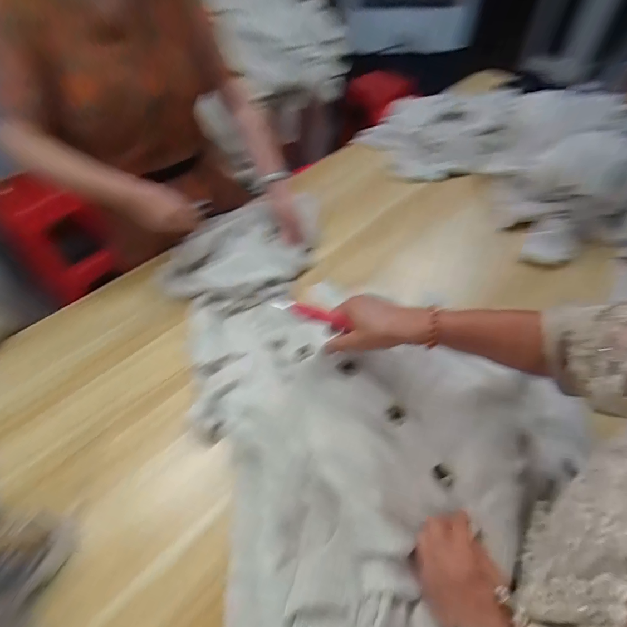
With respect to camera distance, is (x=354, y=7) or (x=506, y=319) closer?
(x=506, y=319)

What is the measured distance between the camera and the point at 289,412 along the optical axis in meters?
0.51

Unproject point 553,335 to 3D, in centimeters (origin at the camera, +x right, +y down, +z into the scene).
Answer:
(25.6, 2.3, 39.0)

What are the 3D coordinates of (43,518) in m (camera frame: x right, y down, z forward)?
(-0.402, 0.304, 0.543)

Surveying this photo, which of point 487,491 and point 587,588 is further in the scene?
point 487,491

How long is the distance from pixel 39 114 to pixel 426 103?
1.13 m

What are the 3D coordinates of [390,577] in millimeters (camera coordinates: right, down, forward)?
(79, 270, 374)

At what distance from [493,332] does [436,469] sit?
7.08 inches

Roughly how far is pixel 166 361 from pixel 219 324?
0.12 m

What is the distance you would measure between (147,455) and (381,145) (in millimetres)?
1110

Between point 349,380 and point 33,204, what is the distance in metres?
1.61

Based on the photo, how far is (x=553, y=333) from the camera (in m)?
0.39

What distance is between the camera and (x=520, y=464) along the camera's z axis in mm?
458

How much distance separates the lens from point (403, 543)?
0.40 metres

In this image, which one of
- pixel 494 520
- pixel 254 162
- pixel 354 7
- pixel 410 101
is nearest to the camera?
pixel 494 520

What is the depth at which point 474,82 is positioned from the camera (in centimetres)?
126.5

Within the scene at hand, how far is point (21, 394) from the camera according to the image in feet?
2.27

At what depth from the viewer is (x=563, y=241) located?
844 mm

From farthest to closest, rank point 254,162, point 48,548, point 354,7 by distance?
point 354,7, point 254,162, point 48,548

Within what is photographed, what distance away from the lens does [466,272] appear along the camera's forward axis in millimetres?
931

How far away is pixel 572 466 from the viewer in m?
0.54

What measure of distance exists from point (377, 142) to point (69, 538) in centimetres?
126.3
